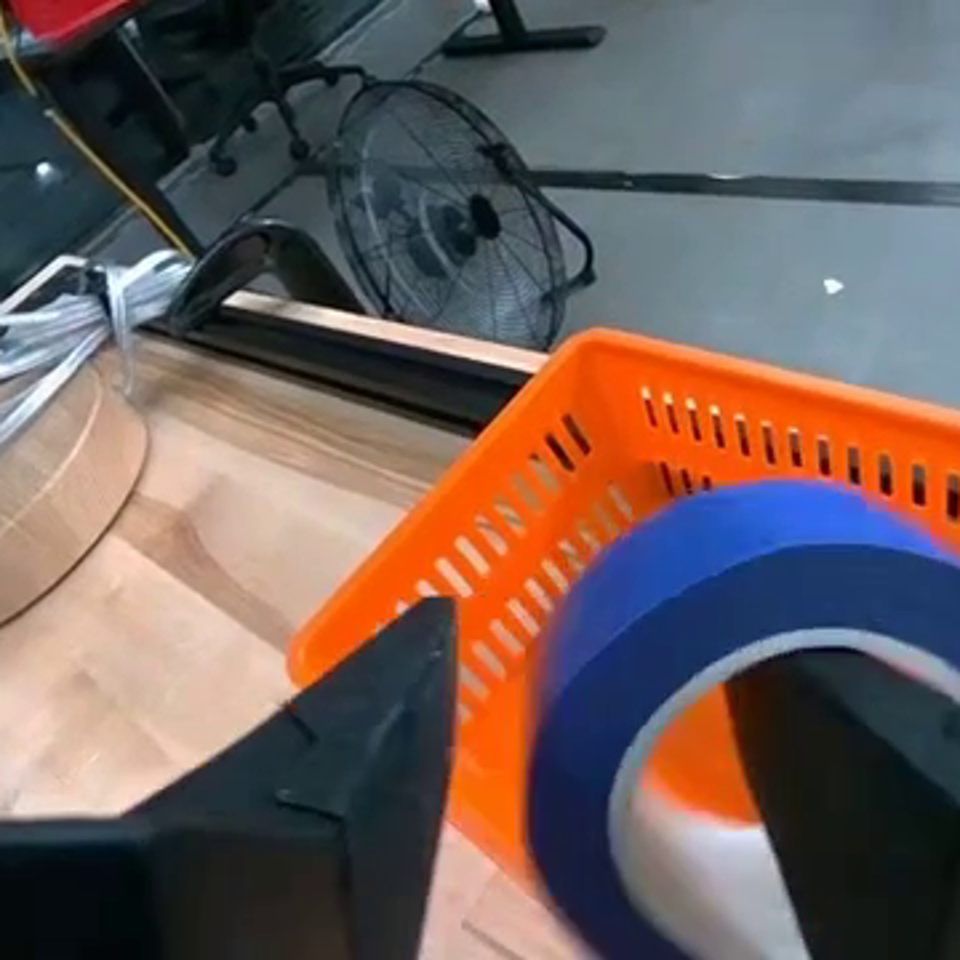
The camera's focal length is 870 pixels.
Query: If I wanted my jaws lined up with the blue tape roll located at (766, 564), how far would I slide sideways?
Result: Around 0.013 metres to the right.
